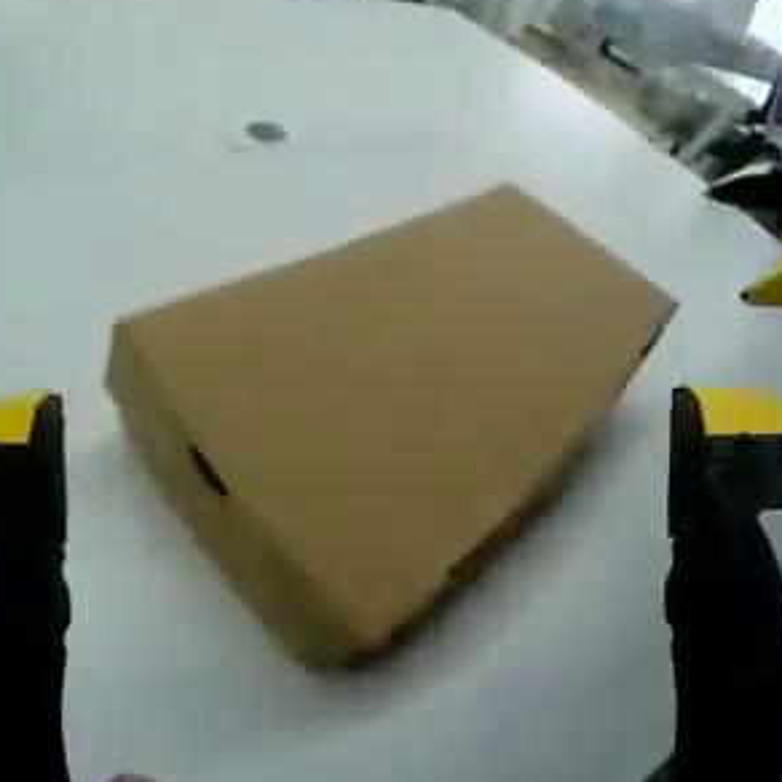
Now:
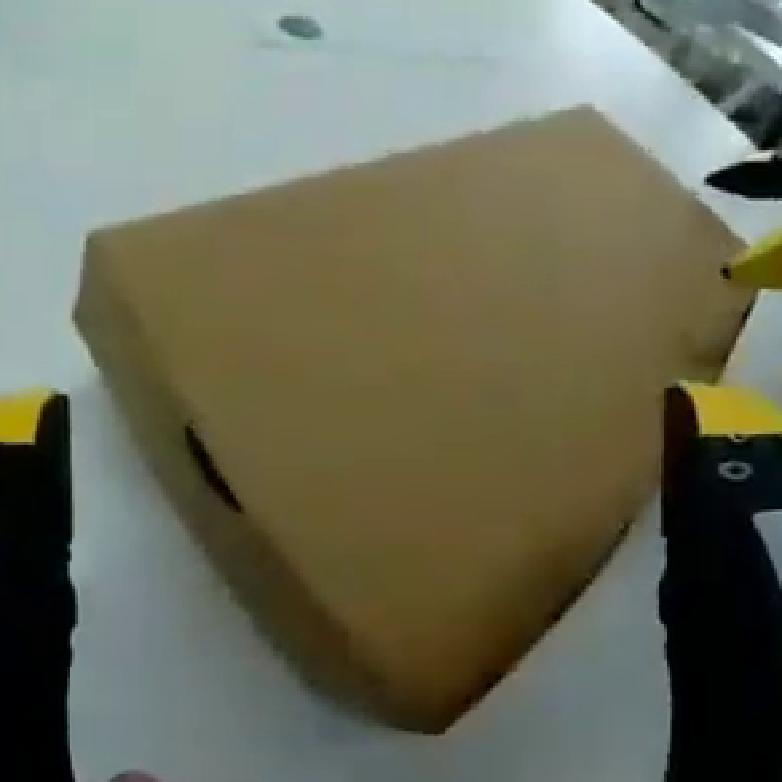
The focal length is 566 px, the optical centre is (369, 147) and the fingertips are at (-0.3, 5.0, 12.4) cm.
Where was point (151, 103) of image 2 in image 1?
[145, 209]
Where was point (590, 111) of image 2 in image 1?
[511, 187]
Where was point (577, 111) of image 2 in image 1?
[501, 188]
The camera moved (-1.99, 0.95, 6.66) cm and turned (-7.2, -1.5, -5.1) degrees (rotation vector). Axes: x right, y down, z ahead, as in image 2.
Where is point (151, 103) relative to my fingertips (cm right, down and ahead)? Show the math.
In image 1: (145, 209)
Lens distortion: too large to triangulate
Estimated depth ≈ 33.9 cm
Right of the camera ≈ -13.8 cm
Down from the camera ≈ -2.8 cm
From the fingertips = (right, down, depth) - fingertips = (-13.8, -2.8, 33.9) - (-0.3, 5.0, 12.4) = (-13.5, -7.8, 21.5) cm
If I closed now, would that point be between the fingertips? no
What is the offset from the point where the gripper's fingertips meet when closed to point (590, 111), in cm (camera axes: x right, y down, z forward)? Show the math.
In image 1: (511, 187)
Lens distortion: too large to triangulate
Estimated depth ≈ 32.3 cm
Right of the camera ≈ 13.3 cm
Down from the camera ≈ -2.2 cm
From the fingertips = (right, down, depth) - fingertips = (13.3, -2.2, 32.3) - (-0.3, 5.0, 12.4) = (13.6, -7.2, 19.9) cm
If I closed now, would that point be between the fingertips? no
